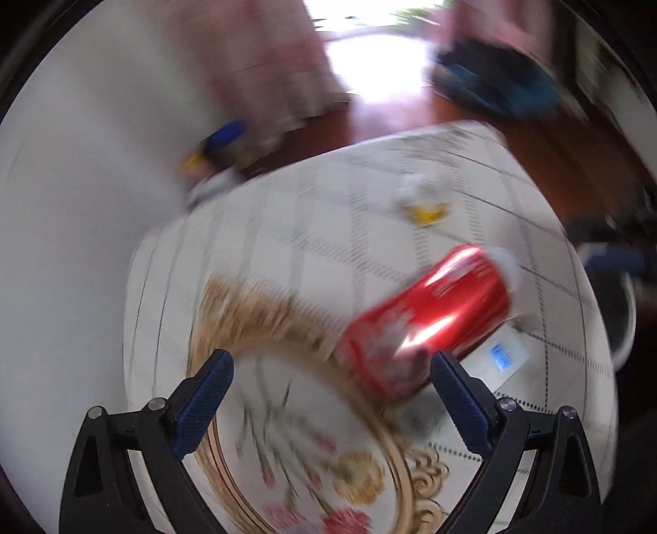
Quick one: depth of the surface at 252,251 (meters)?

around 0.224m

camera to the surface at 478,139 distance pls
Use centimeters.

around 21.5cm

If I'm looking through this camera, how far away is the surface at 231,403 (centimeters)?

around 17.9cm

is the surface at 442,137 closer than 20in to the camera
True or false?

true

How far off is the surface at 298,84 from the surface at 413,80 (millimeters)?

around 609mm

